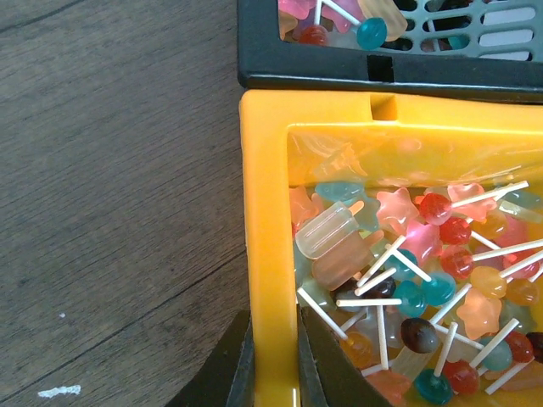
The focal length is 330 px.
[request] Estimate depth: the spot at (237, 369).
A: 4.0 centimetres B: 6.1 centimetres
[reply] B
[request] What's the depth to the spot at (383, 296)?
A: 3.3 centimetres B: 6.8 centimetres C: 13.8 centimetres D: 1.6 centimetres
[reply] C
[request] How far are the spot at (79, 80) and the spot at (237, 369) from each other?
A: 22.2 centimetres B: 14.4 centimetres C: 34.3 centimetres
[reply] B
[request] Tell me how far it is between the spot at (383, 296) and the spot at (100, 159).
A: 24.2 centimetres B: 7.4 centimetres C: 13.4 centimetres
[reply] C
